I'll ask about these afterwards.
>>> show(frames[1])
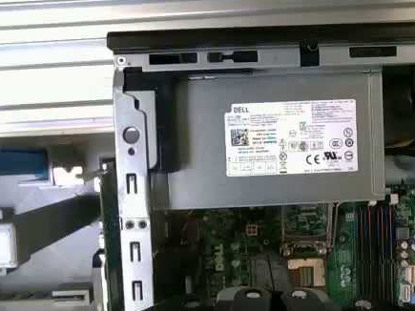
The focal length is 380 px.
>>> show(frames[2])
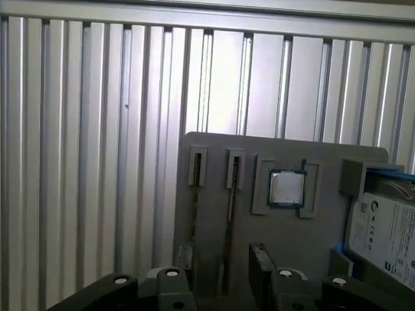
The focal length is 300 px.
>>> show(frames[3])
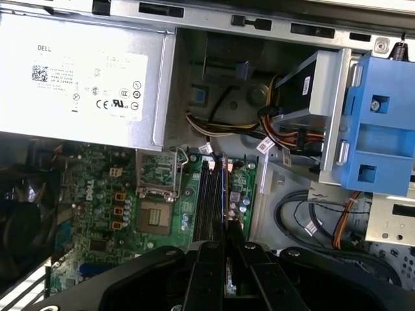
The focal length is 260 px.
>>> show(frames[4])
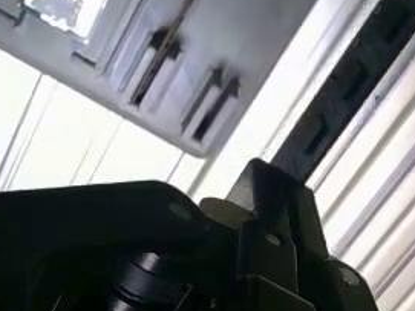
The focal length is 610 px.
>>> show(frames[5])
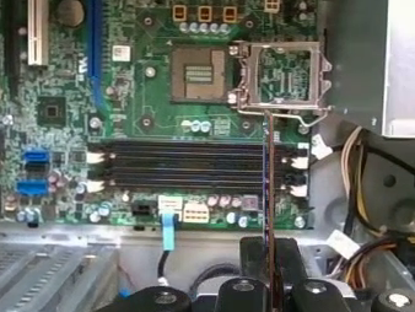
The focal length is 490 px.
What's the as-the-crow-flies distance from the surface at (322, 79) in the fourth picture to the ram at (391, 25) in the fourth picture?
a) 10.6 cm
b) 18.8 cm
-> b) 18.8 cm
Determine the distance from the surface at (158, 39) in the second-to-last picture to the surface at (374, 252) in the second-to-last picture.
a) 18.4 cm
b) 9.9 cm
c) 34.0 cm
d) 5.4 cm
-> a) 18.4 cm
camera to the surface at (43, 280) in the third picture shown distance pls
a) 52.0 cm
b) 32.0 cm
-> b) 32.0 cm
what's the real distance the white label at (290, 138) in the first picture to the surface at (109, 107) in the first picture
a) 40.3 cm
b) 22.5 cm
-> b) 22.5 cm
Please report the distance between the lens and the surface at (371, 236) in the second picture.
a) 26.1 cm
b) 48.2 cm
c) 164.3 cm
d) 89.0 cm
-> a) 26.1 cm
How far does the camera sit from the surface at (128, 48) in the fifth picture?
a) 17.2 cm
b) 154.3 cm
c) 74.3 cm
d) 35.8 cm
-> d) 35.8 cm
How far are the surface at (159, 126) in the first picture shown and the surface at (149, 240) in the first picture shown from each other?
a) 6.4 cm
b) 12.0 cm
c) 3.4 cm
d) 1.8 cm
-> a) 6.4 cm
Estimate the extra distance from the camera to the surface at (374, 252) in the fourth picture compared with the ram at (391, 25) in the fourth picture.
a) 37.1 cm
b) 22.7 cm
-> b) 22.7 cm
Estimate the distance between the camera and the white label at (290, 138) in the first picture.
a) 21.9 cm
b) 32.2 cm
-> a) 21.9 cm
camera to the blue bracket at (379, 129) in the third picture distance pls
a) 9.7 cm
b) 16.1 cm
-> b) 16.1 cm
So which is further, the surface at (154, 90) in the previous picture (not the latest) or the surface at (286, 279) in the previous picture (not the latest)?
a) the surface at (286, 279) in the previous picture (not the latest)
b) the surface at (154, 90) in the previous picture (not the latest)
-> b) the surface at (154, 90) in the previous picture (not the latest)
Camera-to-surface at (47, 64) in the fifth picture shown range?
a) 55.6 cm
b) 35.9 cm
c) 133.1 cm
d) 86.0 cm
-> b) 35.9 cm
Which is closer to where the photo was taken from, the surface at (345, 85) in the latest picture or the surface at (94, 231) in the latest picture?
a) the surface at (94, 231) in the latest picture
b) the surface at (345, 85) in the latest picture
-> b) the surface at (345, 85) in the latest picture
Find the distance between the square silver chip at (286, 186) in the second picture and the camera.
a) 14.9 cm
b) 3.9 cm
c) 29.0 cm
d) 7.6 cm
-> c) 29.0 cm
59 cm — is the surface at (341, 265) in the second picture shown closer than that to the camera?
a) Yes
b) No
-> a) Yes
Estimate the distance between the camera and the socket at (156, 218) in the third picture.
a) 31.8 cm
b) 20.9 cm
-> a) 31.8 cm
